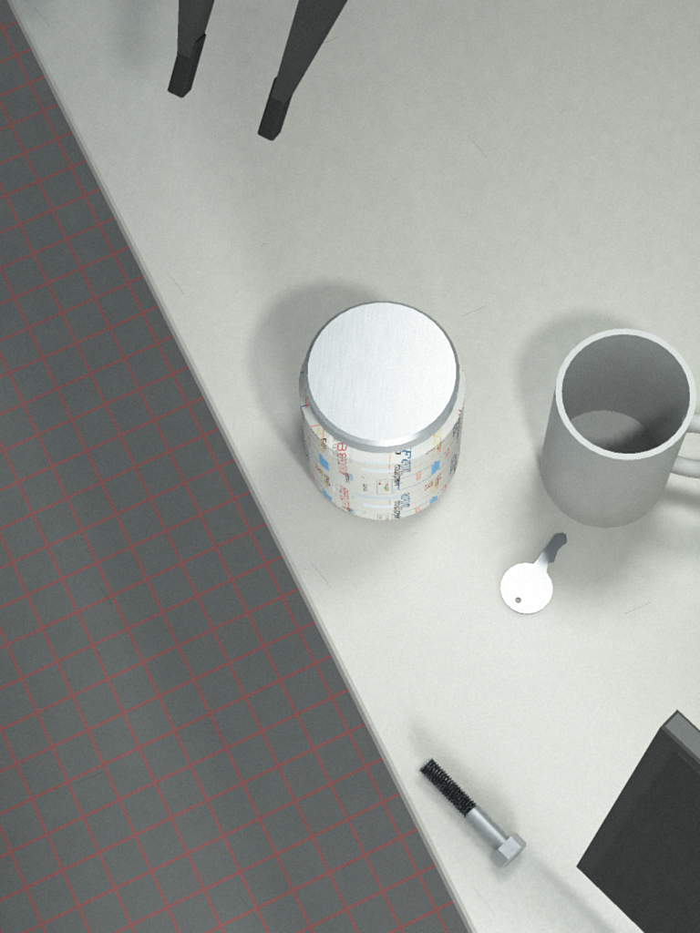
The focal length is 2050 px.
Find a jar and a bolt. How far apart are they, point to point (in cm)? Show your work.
Jar: pixel (382, 409), depth ~ 99.5 cm
Bolt: pixel (475, 815), depth ~ 103.4 cm
Offset in the image plane ~ 20.9 cm
Depth offset = 103.4 - 99.5 = 3.9 cm
Distance = sqrt(offset in the image plane**2 + depth offset**2) = sqrt(20.9**2 + 3.9**2) = 21.3 cm
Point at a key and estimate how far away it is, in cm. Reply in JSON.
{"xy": [531, 580], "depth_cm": 108.3}
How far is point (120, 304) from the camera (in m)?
2.038
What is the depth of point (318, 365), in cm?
100.3
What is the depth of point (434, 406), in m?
0.994
